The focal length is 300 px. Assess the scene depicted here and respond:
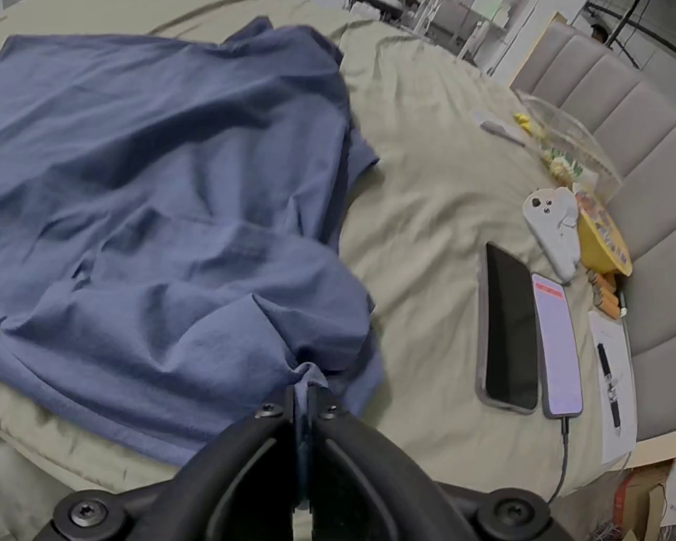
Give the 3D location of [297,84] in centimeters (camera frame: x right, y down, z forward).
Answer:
(-3.7, -19.5, 27.2)

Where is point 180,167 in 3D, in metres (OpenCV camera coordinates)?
(-0.117, -0.079, 0.196)

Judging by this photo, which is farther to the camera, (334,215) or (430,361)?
(334,215)

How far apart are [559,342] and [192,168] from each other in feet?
1.304

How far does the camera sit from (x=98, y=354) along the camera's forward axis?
0.381 ft

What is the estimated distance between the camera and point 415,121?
1.266ft

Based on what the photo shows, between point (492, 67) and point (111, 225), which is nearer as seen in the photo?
point (111, 225)

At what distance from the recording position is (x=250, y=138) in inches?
9.19

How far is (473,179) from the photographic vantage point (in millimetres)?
362

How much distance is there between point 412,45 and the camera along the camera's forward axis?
674mm

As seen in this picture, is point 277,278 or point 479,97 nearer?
point 277,278

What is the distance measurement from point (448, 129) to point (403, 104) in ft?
0.260

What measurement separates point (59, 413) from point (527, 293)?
0.398 m

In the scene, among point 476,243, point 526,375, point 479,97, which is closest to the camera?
point 526,375

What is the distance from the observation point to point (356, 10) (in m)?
2.376

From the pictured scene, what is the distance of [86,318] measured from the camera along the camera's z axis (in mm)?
115

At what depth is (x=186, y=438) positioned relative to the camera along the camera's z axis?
123 millimetres

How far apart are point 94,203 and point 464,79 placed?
2.755 ft

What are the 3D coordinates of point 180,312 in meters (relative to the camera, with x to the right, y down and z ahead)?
(-0.081, 0.023, 0.140)

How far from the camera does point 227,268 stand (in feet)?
0.554

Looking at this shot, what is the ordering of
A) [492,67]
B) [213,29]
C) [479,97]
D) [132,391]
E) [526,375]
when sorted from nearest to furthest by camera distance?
1. [132,391]
2. [526,375]
3. [213,29]
4. [479,97]
5. [492,67]

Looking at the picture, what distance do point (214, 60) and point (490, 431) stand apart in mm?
480

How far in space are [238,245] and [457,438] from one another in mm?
202
